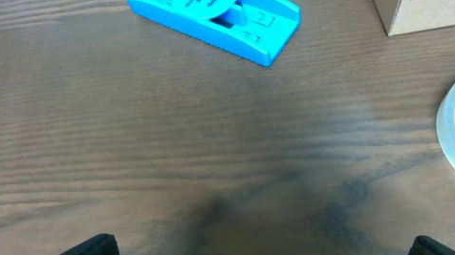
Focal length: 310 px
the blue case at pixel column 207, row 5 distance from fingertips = 201 millimeters
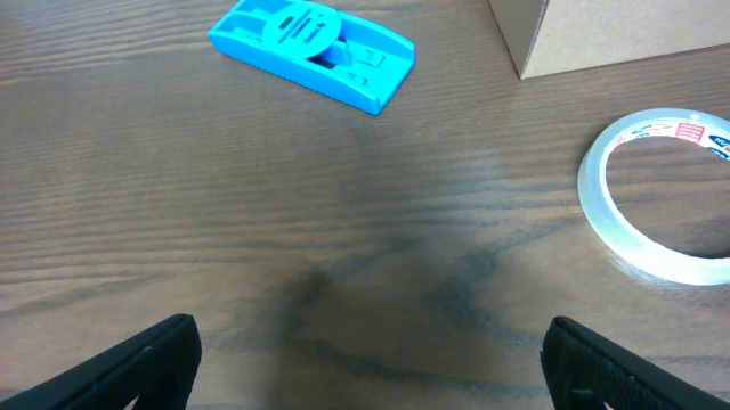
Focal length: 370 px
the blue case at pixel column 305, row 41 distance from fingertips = 201 millimeters
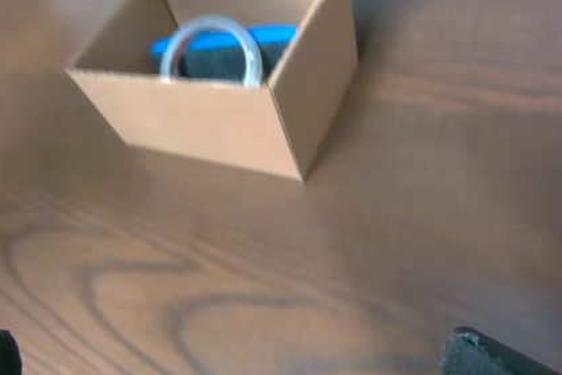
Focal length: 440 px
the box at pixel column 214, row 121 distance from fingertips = 248 millimeters
